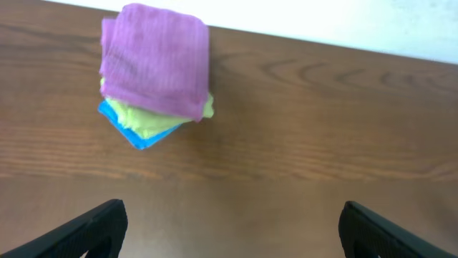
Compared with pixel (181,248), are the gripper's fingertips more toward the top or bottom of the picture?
top
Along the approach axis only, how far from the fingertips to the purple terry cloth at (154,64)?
approximately 10.3in
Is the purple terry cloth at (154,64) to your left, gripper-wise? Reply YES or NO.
YES
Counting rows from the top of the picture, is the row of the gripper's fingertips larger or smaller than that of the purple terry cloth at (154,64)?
larger
